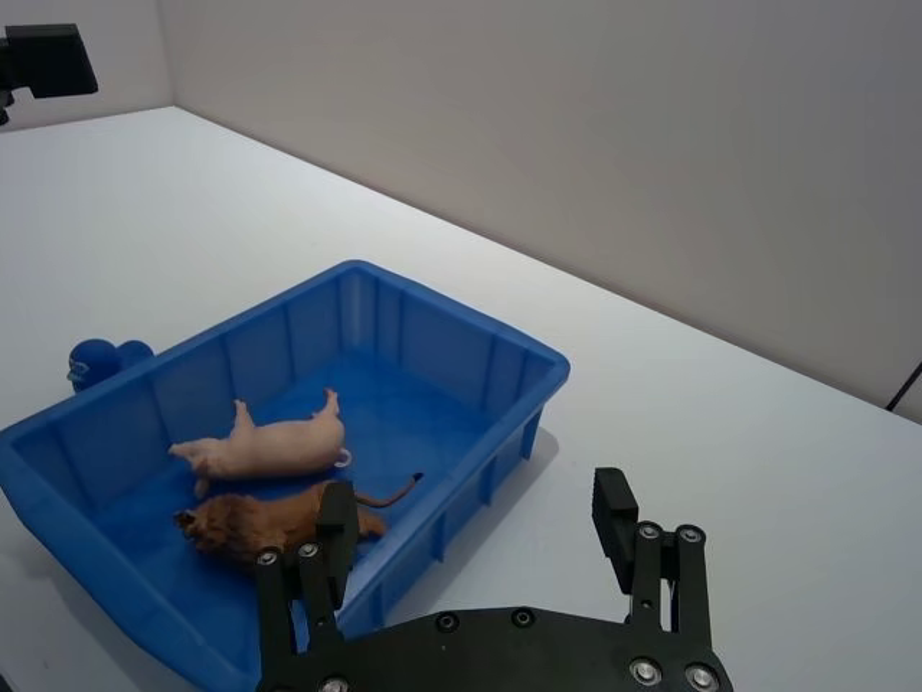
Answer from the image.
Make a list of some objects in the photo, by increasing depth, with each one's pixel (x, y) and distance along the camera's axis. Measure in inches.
1. brown lion figurine: [236, 528], 10.5 in
2. pink pig figurine: [311, 446], 12.6 in
3. blue toy figure: [91, 362], 13.4 in
4. blue plastic bin: [425, 381], 16.1 in

